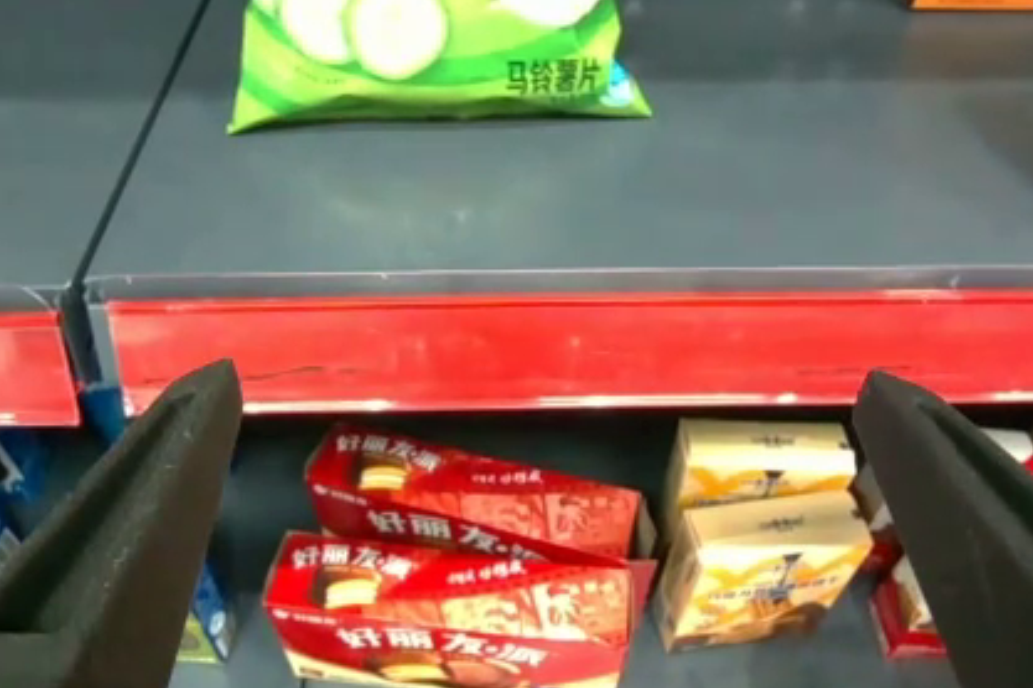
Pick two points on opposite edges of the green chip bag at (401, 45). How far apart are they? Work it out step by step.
Physical size ≈ 14.7 cm
Edge pixels: (243, 52), (616, 36)
Apparent size = √((616 - 243)² + (52 - 36)²) = 373 px
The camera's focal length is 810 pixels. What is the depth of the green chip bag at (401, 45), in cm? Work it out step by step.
Distance from the camera = focal length × physical size / apparent size = 810 × 14.7 / 373 = 31.9 cm
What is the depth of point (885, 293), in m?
0.300
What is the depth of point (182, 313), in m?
0.269
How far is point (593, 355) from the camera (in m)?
0.294
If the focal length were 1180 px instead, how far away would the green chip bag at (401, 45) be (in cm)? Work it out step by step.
Distance from the camera = focal length × physical size / apparent size = 1180 × 14.7 / 373 = 46.5 cm
